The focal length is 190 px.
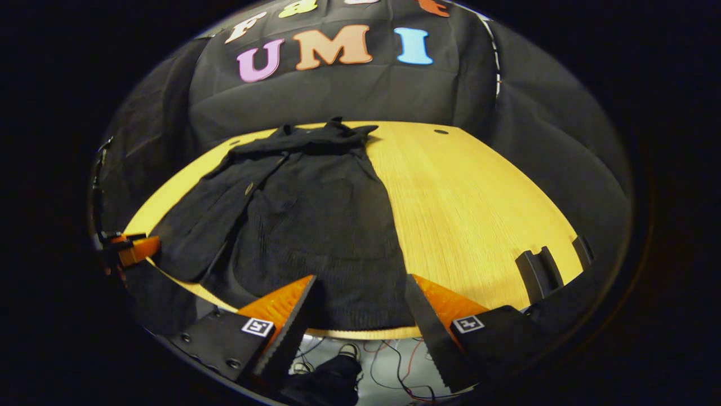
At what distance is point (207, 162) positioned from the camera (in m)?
0.421

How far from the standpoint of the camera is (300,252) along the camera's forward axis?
0.163 meters

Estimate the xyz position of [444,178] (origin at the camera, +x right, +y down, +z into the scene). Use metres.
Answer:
(0.142, -0.077, 0.270)

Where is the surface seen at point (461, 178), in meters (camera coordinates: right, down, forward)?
(0.177, -0.081, 0.273)

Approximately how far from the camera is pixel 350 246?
0.557 ft

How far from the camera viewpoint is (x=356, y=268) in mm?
151

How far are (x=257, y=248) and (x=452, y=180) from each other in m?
0.292

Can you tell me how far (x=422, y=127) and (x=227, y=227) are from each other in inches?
27.44

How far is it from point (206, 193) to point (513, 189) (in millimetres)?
551

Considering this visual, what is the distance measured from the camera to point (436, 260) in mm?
154

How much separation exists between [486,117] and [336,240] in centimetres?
105.2

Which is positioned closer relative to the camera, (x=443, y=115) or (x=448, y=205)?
(x=448, y=205)

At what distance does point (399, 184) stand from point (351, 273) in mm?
166

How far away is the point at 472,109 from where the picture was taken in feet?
2.057

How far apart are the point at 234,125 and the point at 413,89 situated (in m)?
0.896

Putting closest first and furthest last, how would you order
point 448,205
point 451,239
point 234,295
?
1. point 234,295
2. point 451,239
3. point 448,205

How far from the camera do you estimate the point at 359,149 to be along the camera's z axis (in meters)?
0.342

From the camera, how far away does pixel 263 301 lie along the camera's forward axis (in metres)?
0.095

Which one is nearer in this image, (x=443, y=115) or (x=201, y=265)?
(x=201, y=265)

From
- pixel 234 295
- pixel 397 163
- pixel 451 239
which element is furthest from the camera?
pixel 397 163

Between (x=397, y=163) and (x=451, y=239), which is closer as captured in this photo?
(x=451, y=239)

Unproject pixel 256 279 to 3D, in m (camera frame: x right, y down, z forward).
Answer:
(-0.088, 0.059, 0.138)

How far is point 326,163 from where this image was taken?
302 millimetres
